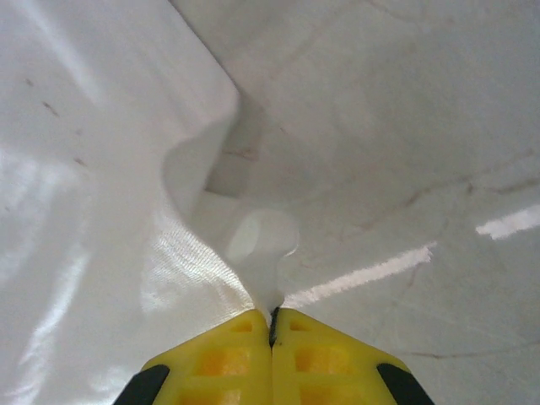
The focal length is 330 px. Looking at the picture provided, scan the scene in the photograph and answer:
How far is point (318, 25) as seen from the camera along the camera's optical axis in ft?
0.353

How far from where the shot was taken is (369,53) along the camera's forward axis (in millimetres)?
105

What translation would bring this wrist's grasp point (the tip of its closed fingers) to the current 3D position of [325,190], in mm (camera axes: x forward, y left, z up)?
(33, -21, 40)

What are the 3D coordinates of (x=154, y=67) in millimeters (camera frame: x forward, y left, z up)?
(134, 45, 55)

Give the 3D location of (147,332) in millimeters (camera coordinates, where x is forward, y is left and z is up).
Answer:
(196, 71, -76)

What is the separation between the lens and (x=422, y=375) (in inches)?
5.43

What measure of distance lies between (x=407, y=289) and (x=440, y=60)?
0.082 m

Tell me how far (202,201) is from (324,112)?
0.066 metres

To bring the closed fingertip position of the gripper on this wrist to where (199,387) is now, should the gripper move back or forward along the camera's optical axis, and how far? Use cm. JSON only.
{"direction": "back", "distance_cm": 3.4}

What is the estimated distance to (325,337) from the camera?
2.89 inches

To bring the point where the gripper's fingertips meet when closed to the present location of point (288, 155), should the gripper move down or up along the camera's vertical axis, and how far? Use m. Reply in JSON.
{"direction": "up", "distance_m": 0.053}

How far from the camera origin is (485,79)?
0.318 feet

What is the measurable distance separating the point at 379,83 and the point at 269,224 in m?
0.068

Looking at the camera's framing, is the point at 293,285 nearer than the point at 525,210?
No

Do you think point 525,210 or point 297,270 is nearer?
point 525,210

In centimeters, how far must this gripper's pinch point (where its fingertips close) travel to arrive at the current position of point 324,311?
5.8

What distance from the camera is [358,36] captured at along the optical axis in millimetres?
105

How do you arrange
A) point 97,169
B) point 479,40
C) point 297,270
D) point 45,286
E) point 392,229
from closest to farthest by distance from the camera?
1. point 479,40
2. point 392,229
3. point 297,270
4. point 97,169
5. point 45,286

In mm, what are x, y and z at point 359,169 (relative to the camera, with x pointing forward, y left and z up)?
(119, -33, 12)

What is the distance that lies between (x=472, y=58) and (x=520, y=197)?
1.80 inches

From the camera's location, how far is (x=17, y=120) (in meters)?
0.172

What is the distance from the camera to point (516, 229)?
0.351 feet

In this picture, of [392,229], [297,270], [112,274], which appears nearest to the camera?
[392,229]

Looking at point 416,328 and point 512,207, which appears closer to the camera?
point 512,207

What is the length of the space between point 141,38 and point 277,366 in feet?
0.425

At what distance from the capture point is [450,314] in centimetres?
12.5

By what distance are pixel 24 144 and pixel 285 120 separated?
147 mm
